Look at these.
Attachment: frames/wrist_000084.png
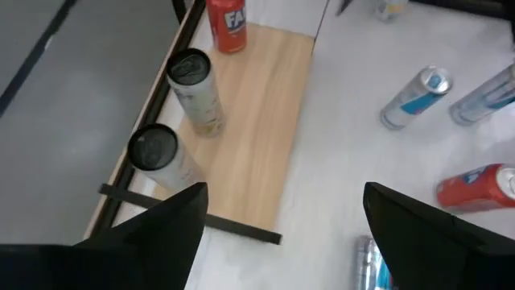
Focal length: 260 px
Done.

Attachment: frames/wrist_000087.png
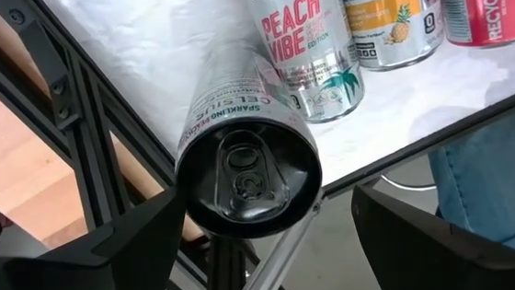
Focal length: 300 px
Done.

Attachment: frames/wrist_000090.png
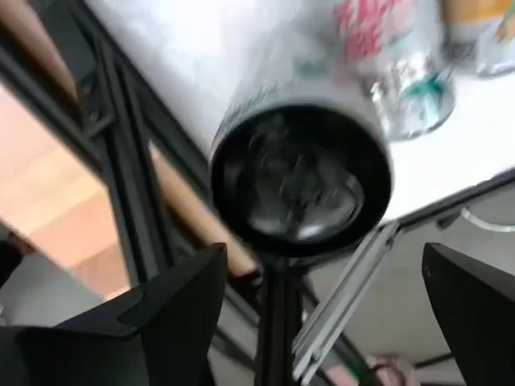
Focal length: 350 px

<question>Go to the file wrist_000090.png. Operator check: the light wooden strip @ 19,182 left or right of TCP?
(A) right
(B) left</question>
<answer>B</answer>
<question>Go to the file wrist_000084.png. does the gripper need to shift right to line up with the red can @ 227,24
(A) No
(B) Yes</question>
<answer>A</answer>
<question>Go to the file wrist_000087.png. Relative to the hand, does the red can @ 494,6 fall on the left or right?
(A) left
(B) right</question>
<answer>B</answer>
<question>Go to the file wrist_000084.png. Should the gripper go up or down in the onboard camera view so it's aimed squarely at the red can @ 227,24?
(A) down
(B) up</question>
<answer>B</answer>
